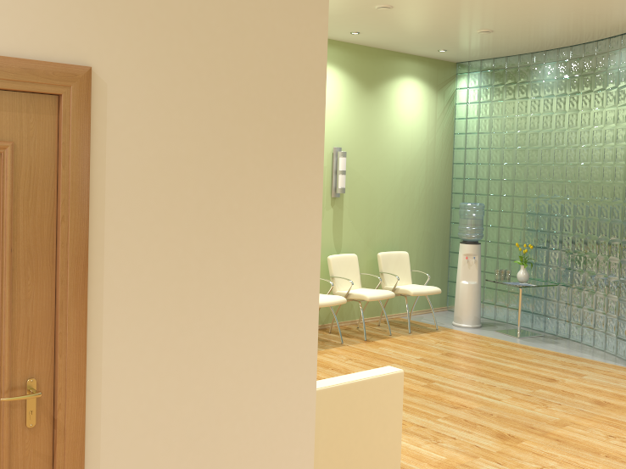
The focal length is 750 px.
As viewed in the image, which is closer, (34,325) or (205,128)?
(34,325)

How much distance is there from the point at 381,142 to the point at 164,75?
6.87m

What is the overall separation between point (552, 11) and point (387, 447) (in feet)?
15.0

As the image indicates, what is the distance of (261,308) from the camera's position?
9.59 ft

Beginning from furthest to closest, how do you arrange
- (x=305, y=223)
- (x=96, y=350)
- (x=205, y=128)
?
(x=305, y=223) → (x=205, y=128) → (x=96, y=350)

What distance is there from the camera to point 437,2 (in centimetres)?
666

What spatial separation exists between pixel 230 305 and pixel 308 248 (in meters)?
0.43

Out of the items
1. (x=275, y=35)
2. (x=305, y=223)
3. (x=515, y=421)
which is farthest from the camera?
(x=515, y=421)

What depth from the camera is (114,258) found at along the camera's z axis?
248 cm

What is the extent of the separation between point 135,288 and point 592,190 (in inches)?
273

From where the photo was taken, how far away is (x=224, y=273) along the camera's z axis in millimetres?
2791

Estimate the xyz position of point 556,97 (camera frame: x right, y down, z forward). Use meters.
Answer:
(2.84, -1.60, 8.87)

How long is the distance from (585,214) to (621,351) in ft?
5.07

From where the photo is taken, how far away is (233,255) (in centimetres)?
281

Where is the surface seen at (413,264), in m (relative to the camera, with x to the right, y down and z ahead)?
(1.30, 0.38, 9.85)

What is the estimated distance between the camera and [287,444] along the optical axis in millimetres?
3072

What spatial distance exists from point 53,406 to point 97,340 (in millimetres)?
247

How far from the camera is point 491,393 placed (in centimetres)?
644

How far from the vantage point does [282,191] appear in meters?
2.95

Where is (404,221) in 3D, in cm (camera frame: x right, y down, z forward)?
(116, -16, 966)

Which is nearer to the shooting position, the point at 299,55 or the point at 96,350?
the point at 96,350

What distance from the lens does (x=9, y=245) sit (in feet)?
7.37
